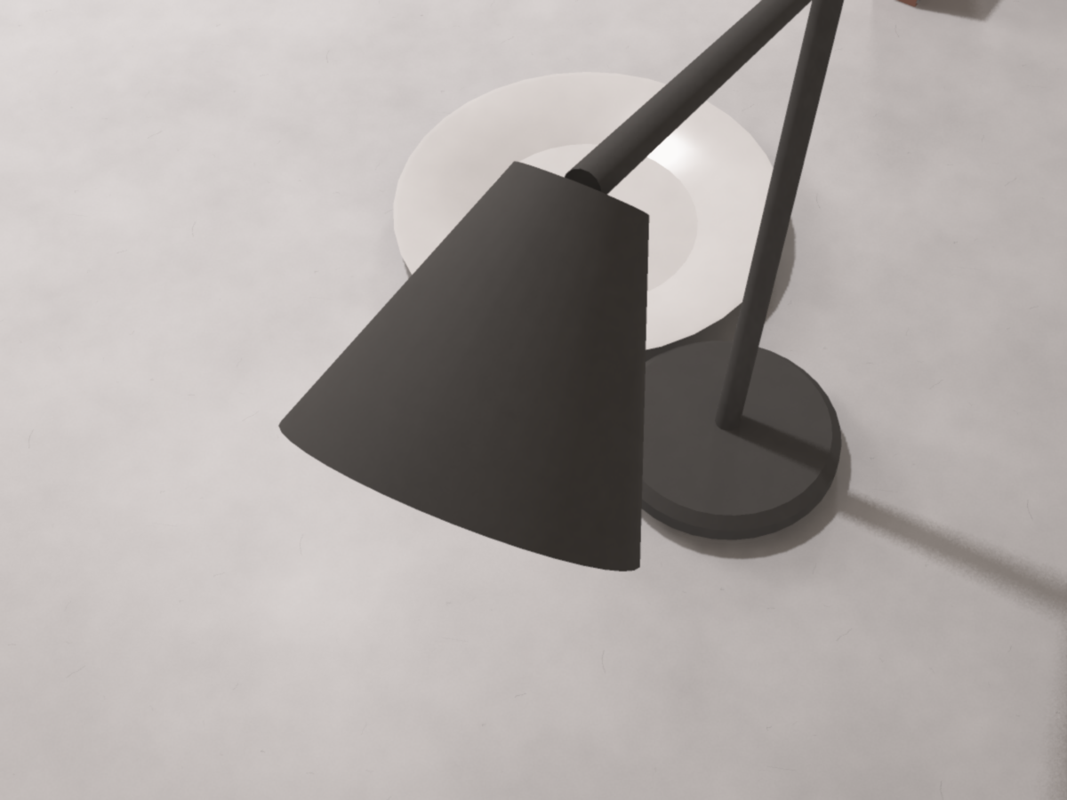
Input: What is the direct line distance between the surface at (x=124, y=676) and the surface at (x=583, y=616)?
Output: 20.3 centimetres
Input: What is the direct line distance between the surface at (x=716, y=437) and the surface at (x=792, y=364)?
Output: 5.9 centimetres
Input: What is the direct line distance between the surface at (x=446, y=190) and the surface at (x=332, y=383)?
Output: 44.3 centimetres
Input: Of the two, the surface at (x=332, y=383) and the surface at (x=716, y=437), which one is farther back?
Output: The surface at (x=716, y=437)
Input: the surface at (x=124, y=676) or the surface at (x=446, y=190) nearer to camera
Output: The surface at (x=124, y=676)
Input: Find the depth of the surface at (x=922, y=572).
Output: 70.5 centimetres
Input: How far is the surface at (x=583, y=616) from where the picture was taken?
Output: 69.6 centimetres
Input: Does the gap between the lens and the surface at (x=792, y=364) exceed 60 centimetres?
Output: Yep
